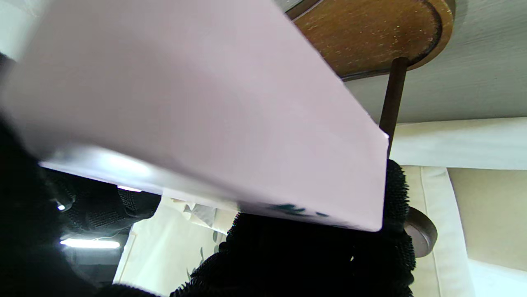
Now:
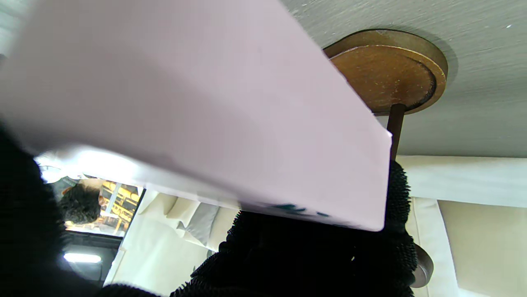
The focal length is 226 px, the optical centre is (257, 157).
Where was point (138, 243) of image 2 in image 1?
[147, 227]
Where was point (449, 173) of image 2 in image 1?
[460, 138]
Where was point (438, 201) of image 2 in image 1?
[447, 169]
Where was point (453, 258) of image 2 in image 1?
[463, 227]
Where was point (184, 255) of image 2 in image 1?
[191, 237]
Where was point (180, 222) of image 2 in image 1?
[186, 206]
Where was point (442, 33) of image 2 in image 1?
out of view
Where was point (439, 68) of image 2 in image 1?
[445, 3]
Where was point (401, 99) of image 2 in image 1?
[402, 51]
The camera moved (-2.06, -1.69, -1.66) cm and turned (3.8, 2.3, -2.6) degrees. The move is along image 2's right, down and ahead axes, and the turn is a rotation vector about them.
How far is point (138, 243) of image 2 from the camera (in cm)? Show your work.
Same point in image 1: (147, 227)
Lens distortion: small
Corrected for the turn = (147, 227) rotated by (-3.8, -2.3, 2.6) degrees = (129, 240)
Parallax in x = 129 - 138 = -9 px, too small to triangulate
Depth by eye: about 73.8 cm
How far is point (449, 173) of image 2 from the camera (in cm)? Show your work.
Same point in image 1: (460, 138)
Lens distortion: small
Corrected for the turn = (460, 138) rotated by (-3.8, -2.3, 2.6) degrees = (444, 162)
Parallax in y = 162 - 173 = -11 px
Pixels from centre = 162 - 157 = 5 px
Depth = (focal length * move down - pixels from centre * move ahead) / parallax = (226 * (-1.69) - 5 * (-1.66)) / (-11) = (-381.94 - (-8.3)) / (-11) = -373.64 / (-11) = 34.0 cm
